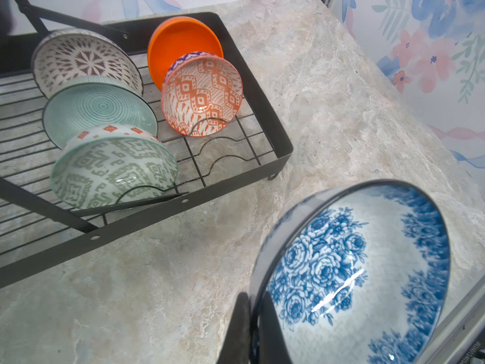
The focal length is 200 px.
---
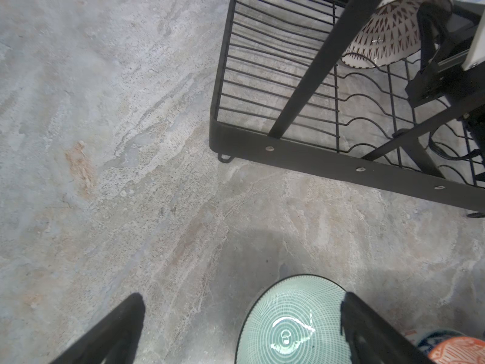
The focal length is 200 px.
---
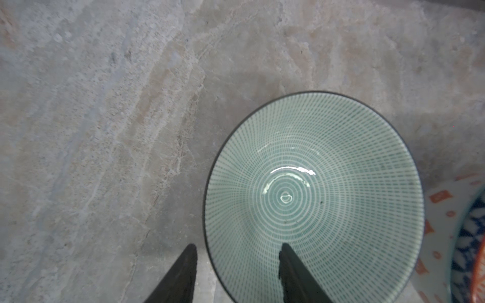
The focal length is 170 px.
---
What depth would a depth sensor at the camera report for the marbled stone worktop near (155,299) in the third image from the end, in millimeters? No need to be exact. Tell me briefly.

Depth: 255 millimeters.

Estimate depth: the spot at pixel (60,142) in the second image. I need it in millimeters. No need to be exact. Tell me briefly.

Roughly 207 millimeters.

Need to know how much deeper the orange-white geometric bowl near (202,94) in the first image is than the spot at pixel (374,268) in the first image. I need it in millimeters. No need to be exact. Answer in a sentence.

My estimate is 201 millimeters.

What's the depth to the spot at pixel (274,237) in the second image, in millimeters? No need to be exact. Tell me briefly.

226 millimeters or so.

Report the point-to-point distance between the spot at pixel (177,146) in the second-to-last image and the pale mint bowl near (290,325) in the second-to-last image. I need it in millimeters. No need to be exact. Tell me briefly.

Close to 210 millimeters.

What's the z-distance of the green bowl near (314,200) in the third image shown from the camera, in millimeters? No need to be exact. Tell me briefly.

About 130 millimeters from the camera.

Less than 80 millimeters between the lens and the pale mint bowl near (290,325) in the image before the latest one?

nope

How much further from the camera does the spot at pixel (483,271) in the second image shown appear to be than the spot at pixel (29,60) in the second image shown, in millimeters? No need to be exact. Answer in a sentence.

It's 50 millimeters deeper.

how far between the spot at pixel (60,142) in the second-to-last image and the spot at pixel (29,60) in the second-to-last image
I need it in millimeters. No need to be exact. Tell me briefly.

Somewhere around 99 millimeters.

